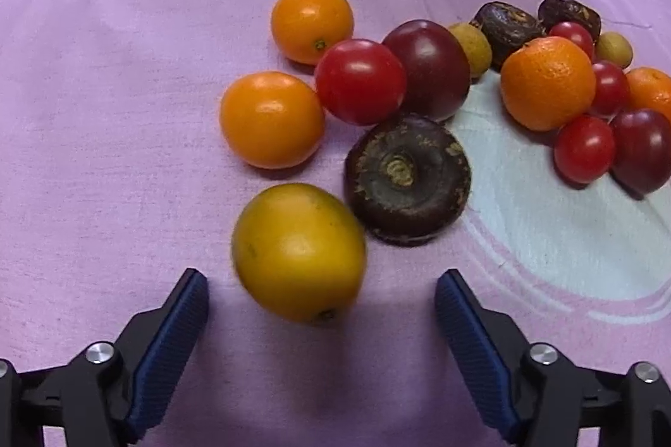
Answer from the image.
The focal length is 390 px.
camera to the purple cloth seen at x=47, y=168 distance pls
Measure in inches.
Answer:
Its depth is about 5.6in.
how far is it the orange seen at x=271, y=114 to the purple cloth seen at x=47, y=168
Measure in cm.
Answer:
approx 10.8cm
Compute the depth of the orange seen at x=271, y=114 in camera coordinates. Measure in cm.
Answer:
12.4cm or so.
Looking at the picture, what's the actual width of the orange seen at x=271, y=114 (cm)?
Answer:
I'd say 3.6cm.
